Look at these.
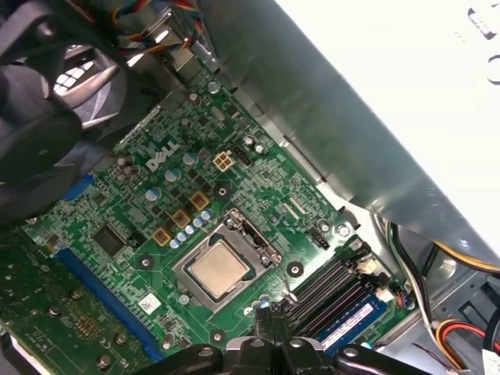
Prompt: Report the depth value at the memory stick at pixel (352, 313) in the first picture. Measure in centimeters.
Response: 20.7

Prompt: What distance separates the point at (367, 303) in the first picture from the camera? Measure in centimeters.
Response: 20.5

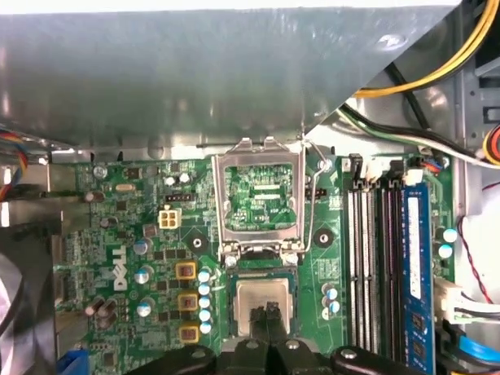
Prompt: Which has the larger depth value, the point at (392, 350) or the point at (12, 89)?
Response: point at (392, 350)

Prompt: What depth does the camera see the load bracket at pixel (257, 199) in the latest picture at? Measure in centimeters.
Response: 19.2

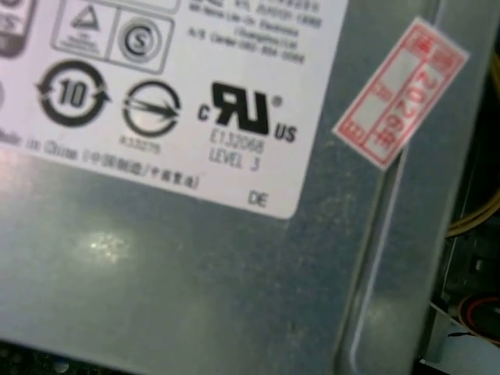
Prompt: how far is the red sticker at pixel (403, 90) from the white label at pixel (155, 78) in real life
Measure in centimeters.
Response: 2.6

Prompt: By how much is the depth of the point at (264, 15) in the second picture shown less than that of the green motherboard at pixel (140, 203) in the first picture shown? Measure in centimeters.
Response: 16.3

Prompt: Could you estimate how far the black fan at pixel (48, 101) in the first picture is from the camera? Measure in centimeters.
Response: 10.7

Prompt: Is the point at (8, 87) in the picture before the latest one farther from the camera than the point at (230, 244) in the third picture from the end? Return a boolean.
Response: false

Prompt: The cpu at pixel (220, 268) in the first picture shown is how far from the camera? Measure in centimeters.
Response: 21.3

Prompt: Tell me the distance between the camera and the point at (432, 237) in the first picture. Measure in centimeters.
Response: 10.5

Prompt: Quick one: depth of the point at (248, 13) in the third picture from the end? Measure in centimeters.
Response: 8.8

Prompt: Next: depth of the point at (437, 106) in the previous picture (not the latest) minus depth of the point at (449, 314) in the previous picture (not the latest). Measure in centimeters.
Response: 3.5

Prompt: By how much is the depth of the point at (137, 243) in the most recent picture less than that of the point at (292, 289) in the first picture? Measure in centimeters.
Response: 18.8

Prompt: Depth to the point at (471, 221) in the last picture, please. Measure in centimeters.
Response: 11.7

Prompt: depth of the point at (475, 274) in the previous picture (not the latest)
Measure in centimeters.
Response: 19.0

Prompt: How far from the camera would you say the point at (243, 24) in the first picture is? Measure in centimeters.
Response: 10.0

